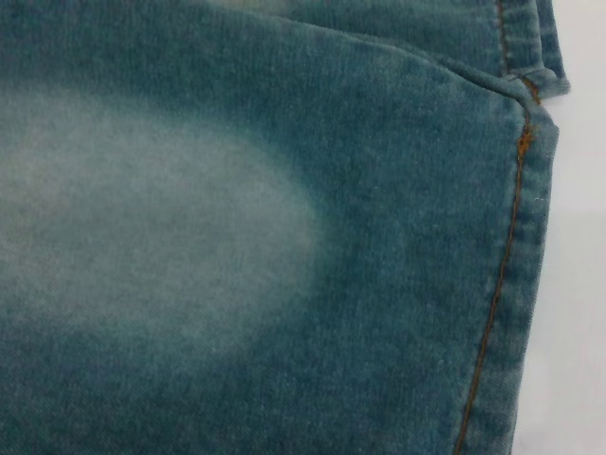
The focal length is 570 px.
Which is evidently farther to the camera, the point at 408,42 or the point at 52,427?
the point at 408,42

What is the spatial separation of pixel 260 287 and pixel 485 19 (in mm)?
155

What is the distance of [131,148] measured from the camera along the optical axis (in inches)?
8.89

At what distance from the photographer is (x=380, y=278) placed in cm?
21.1

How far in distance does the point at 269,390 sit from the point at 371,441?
0.124 ft

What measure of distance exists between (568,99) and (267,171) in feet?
0.434

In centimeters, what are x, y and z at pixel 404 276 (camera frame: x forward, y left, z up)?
(21.1, -3.5, -1.7)

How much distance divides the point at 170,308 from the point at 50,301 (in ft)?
0.139

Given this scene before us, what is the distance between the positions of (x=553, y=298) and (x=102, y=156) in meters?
0.179

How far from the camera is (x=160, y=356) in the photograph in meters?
0.199

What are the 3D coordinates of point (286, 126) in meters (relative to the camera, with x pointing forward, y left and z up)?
(0.228, 0.009, 0.041)

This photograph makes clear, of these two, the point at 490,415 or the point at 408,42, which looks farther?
the point at 408,42

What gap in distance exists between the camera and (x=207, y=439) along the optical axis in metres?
0.190

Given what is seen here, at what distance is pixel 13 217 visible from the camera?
21.6 centimetres

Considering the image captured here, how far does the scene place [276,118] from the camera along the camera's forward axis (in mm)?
228

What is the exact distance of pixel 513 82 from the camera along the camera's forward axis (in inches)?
9.07

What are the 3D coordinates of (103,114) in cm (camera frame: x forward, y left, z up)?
(22.7, 8.1, 4.5)

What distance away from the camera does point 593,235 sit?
0.737ft

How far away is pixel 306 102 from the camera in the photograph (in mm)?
226

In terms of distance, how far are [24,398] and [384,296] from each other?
0.419 feet
